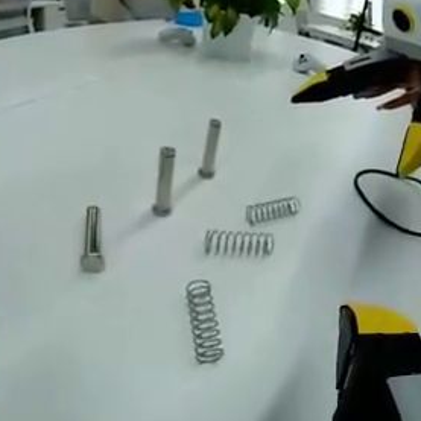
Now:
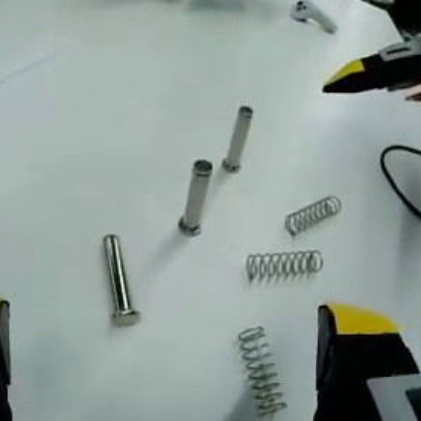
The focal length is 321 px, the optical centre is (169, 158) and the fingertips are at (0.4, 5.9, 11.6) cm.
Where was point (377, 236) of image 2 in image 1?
[338, 235]
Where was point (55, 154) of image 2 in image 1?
[61, 155]
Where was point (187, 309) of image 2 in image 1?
[148, 266]
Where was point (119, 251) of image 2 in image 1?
[97, 218]
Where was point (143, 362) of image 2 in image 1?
[105, 302]
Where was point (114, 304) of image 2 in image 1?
[86, 251]
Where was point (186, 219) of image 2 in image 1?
[158, 203]
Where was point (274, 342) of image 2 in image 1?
[221, 302]
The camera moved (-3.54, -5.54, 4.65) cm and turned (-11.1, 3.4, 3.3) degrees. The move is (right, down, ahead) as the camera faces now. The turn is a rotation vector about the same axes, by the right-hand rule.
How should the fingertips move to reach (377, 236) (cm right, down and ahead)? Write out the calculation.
In image 1: (338, 235)
Lens distortion: too large to triangulate
Depth ≈ 22.1 cm
Right of the camera ≈ 17.4 cm
Down from the camera ≈ 6.5 cm
Offset = (right, down, depth) - fingertips = (17.4, 6.5, 22.1) - (0.4, 5.9, 11.6) = (17.0, 0.6, 10.5) cm
Between the fingers? no
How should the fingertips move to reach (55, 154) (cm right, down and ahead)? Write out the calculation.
In image 1: (61, 155)
Lens distortion: small
Corrected for the turn = (61, 155) rotated by (11.1, -3.4, -3.3) degrees = (35, 98)
Disparity in y = 98 - 154 = -56 px
Pixels from centre = 98 - 158 = -60 px
Depth = (focal length × move down - pixels from centre × move ahead) / disparity = (321 × (-5.54) - (-60) × 4.65) / (-56) = (-1778.34 - (-279)) / (-56) = -1499.34 / (-56) = 26.8 cm
Right of the camera ≈ -9.9 cm
Down from the camera ≈ -0.4 cm
Offset = (right, down, depth) - fingertips = (-9.9, -0.4, 26.8) - (0.4, 5.9, 11.6) = (-10.3, -6.3, 15.2) cm
Between the fingers? no
